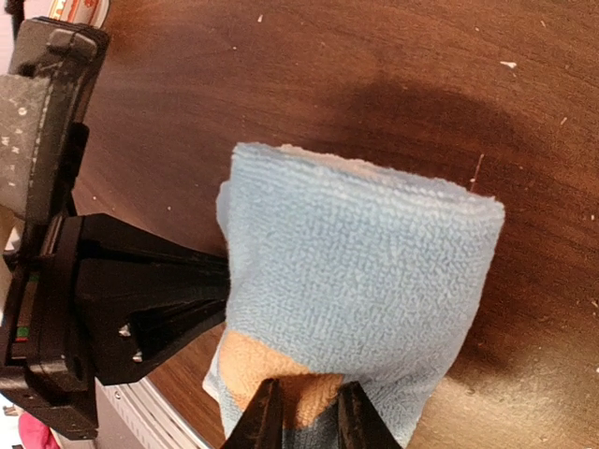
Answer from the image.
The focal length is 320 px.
[request] How far is the spot at (54, 169) from where the picture was taken?
[reply] approximately 0.061 m
[request] How far is the spot at (274, 404) from where the picture was taken?
[reply] approximately 0.077 m
[request] How far is the spot at (541, 198) from where the picture was taken?
[reply] approximately 0.086 m
[request] How far is the spot at (268, 81) from where the picture was taken?
[reply] approximately 0.142 m
